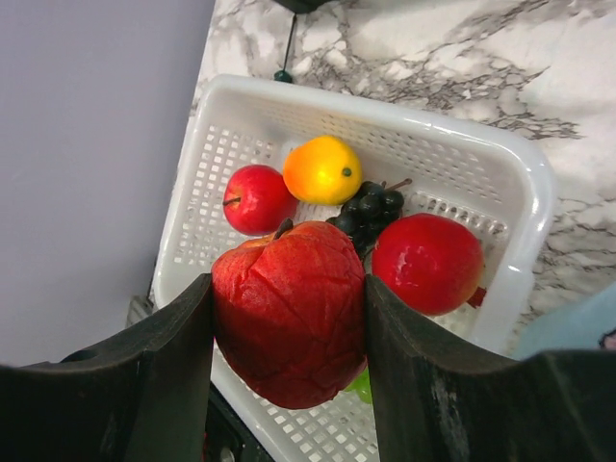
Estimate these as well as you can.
What's farther from the viewpoint: the small red apple at x=258, y=197 or the round red fruit at x=428, y=262? Tell me briefly. The small red apple, I'd say.
What's farther from the viewpoint: the wrinkled red apple at x=289, y=322 or the orange-yellow fruit at x=323, y=169? Tell me briefly. The orange-yellow fruit, I'd say.
What's farther from the viewpoint: point x=17, y=51 or the basket at x=525, y=192? Tell me briefly. Point x=17, y=51, I'd say.
What's farther from the viewpoint: point x=33, y=38 or point x=157, y=363? Tell me briefly. Point x=33, y=38, I'd say.
What's farther from the viewpoint: point x=65, y=103 or point x=275, y=335? Tell me briefly. Point x=65, y=103, I'd say.
What's farther from the viewpoint: point x=106, y=42 or point x=451, y=164? Tell me briefly. Point x=106, y=42, I'd say.
